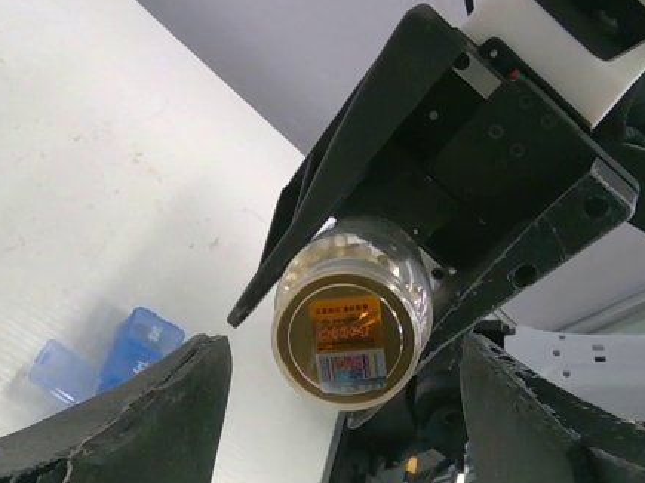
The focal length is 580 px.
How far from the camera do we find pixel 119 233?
0.440 m

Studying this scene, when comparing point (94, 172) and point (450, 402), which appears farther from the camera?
point (94, 172)

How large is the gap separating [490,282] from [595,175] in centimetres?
4.9

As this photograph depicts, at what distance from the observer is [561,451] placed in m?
0.075

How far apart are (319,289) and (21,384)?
0.265 metres

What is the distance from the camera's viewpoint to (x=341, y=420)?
0.489 m

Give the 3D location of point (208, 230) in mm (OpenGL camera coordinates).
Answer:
(-97, 9, -503)

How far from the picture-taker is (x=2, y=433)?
318 millimetres

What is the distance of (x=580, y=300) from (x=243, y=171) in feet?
1.567

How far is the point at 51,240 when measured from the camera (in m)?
0.400

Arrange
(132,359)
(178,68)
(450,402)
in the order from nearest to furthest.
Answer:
(132,359) < (450,402) < (178,68)

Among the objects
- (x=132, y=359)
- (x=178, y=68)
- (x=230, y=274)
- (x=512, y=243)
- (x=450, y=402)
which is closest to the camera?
(x=512, y=243)

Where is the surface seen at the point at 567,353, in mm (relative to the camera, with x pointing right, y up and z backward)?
(178, -81, -411)

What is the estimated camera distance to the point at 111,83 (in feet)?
1.697

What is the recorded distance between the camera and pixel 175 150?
52.7 centimetres

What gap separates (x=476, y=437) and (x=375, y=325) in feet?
0.129

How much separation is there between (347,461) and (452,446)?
0.087 metres

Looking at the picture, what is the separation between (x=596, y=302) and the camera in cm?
75.1

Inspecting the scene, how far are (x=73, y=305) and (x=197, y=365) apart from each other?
0.301 meters

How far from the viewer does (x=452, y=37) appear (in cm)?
18.8

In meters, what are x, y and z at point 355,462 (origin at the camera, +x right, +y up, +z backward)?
(0.027, -0.180, -0.462)

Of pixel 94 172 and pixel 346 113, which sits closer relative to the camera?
pixel 346 113
